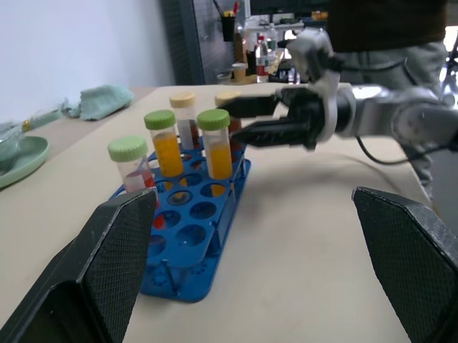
Relative to the camera, the pale green cap at [126, 149] sits at a depth of 0.244 m.
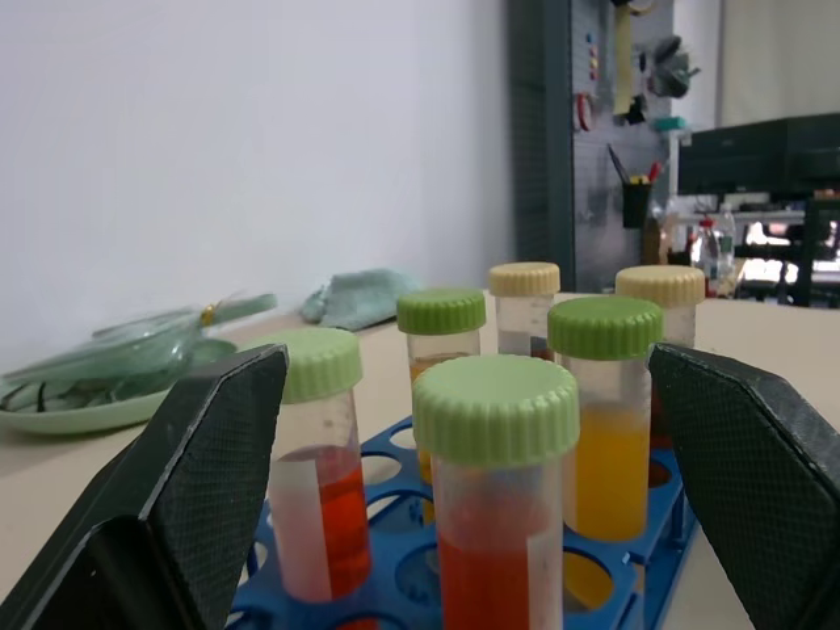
Relative to the camera, the pale green cap at [494, 410] sits at a depth of 0.097 m.
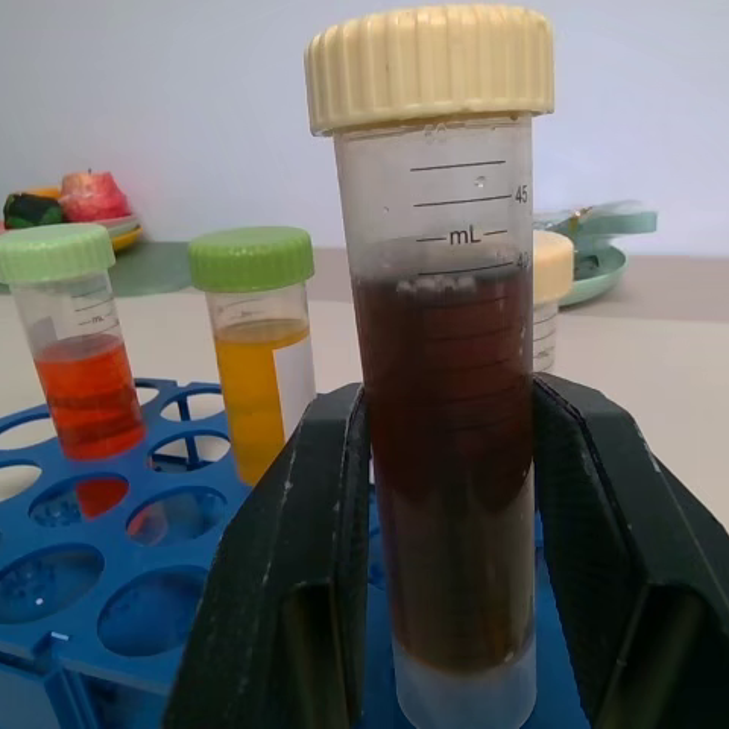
Relative to the camera, the pale green cap at [240, 258] sits at a depth of 0.162 m.
